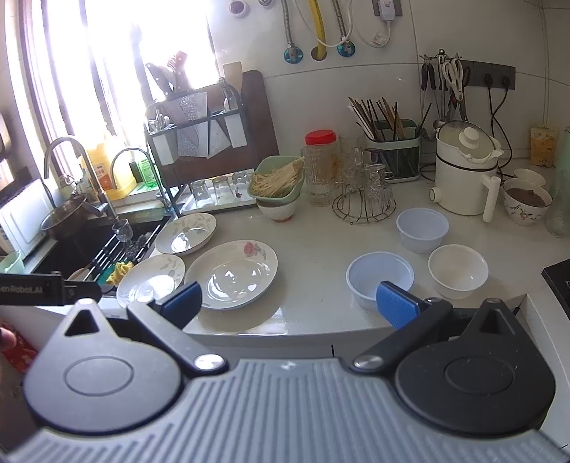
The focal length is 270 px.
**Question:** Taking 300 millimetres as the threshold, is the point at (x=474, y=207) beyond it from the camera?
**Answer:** yes

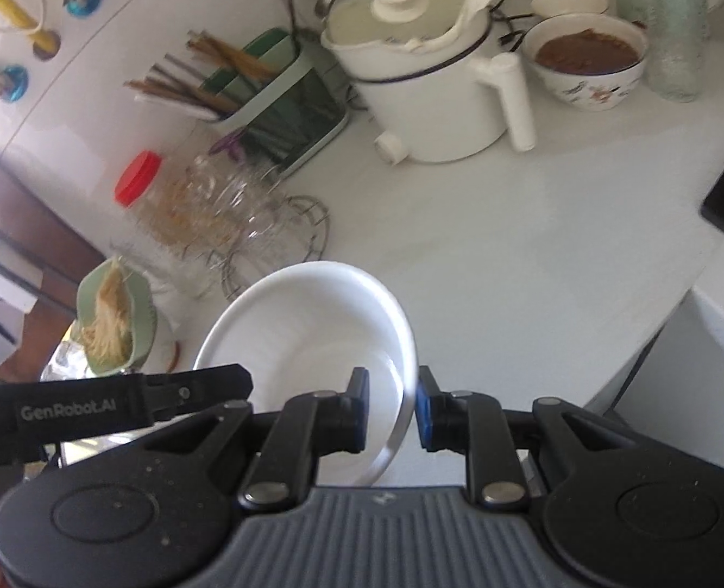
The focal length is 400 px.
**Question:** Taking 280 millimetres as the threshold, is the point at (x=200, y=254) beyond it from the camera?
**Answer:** yes

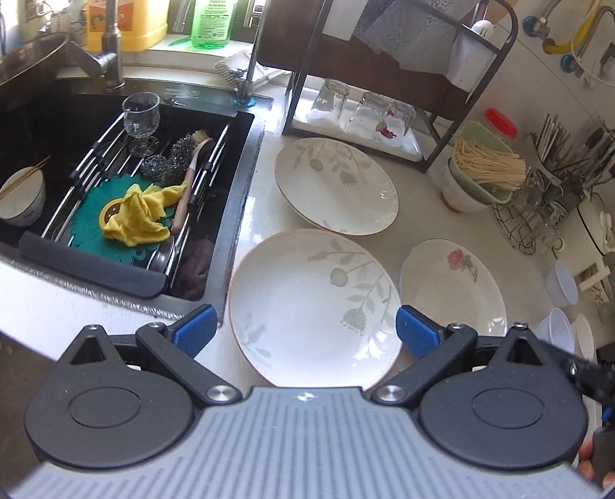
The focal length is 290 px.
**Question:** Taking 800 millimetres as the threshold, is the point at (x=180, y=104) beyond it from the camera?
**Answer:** no

